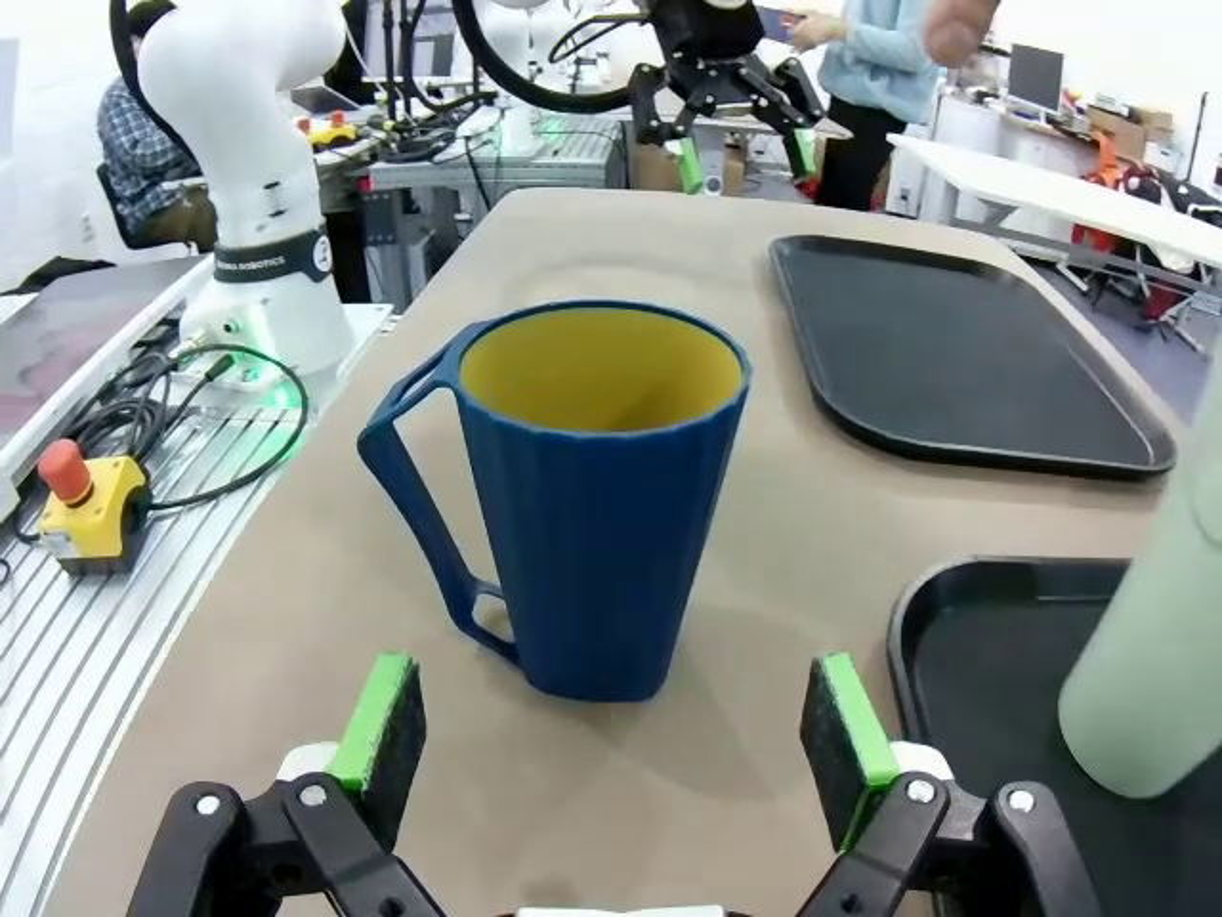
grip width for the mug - 10.1 cm
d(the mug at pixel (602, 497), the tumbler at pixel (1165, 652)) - 17.6 cm
